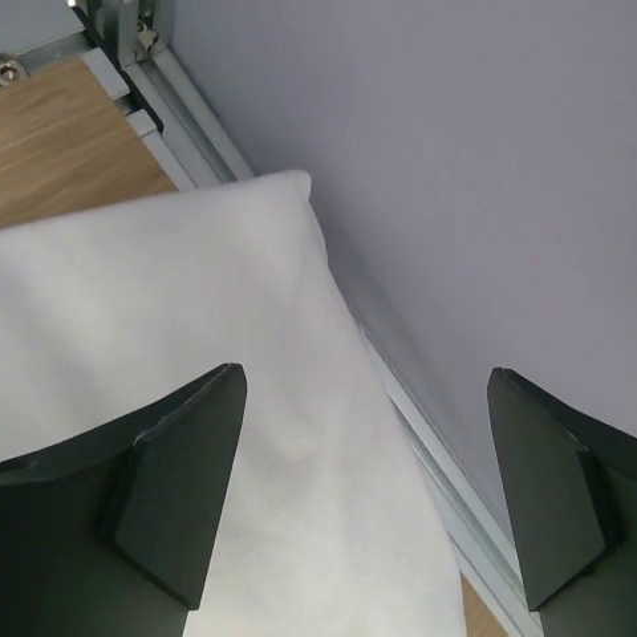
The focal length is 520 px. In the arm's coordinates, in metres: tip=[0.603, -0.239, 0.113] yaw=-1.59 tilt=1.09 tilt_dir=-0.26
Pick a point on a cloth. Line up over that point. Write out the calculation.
Cloth: pixel (85, 315)
Going straight down, the gripper lands at: (290, 386)
Offset right in the picture ≈ -0.078 m
Offset up in the picture ≈ 0.024 m
Picture right, in the arm's axes = (cos(yaw), sin(yaw)) = (cos(-1.59), sin(-1.59)) = (-0.019, -1.000)
Picture up, in the arm's axes = (-sin(yaw), cos(yaw)) = (1.000, -0.019)
Move = offset right × picture right + offset up × picture up = -0.078 × (-0.019, -1.000) + 0.024 × (1.000, -0.019) = (0.025, 0.078) m
Goal = tip + move = (0.603, -0.239) + (0.025, 0.078) = (0.628, -0.161) m
Length of the move = √(0.025² + 0.078²) = 0.082 m
Lined up before the move (within 0.02 m)? 0.082 ≥ 0.02, so no
